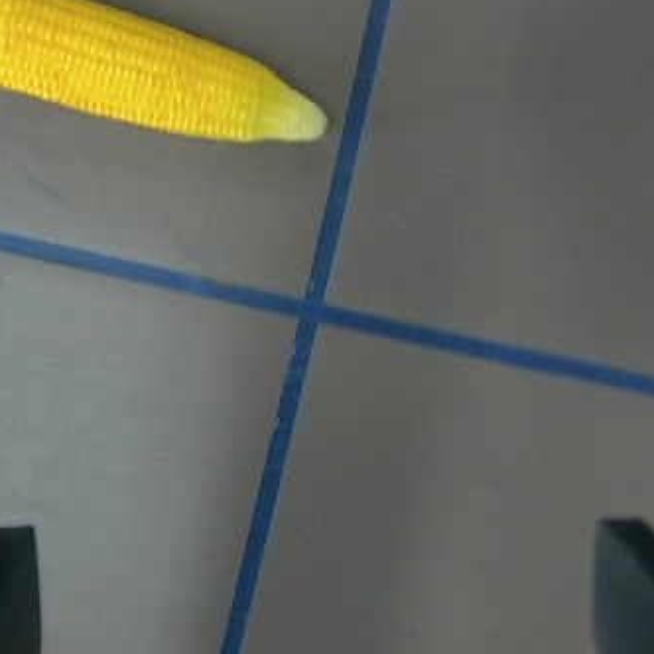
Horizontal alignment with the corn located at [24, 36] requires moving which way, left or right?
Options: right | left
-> left
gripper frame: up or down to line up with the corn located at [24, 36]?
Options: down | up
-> up
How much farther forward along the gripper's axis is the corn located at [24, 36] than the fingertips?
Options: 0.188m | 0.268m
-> 0.268m
